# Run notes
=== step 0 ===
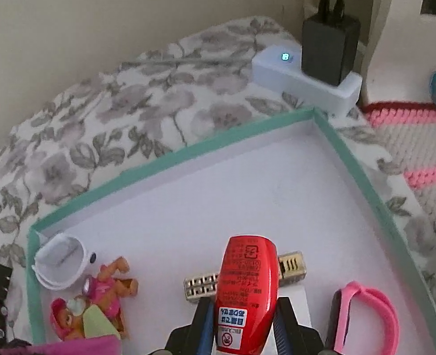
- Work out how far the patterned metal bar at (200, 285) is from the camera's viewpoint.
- roughly 17cm
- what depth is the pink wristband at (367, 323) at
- roughly 14cm
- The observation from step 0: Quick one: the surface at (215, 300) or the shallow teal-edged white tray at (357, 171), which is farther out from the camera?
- the shallow teal-edged white tray at (357, 171)
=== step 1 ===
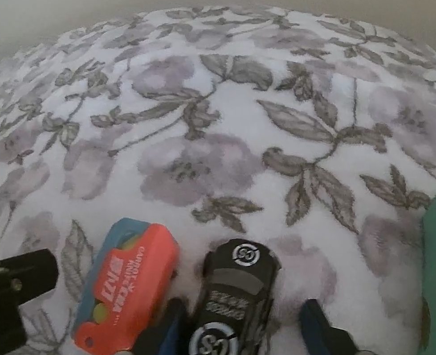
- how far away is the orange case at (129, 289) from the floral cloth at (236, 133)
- roughly 12cm
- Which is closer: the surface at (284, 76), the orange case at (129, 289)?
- the orange case at (129, 289)
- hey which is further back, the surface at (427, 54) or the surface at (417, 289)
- the surface at (427, 54)
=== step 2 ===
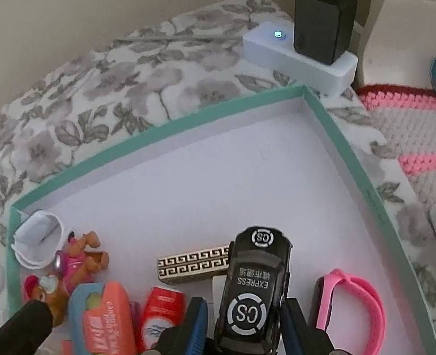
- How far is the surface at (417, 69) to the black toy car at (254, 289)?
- roughly 30cm
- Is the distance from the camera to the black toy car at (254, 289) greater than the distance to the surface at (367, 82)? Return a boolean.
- false
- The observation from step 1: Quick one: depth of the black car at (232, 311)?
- roughly 9cm
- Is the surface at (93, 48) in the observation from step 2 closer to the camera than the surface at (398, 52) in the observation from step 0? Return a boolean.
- false
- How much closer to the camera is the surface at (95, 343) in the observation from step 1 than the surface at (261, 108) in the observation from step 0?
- 18cm
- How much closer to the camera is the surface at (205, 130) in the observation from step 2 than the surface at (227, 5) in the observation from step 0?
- 19cm
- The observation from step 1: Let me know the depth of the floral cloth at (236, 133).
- roughly 18cm
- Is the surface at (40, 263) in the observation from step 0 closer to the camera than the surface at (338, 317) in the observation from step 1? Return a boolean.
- false
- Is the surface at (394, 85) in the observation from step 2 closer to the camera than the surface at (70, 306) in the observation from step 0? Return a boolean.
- false
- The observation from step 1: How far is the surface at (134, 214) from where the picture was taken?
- roughly 15cm
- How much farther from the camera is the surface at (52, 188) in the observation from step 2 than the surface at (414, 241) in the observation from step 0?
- 5cm
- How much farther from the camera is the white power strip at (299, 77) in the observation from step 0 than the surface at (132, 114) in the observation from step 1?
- 4cm
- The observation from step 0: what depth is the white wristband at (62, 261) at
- roughly 22cm
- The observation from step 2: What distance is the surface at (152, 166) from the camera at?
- roughly 23cm
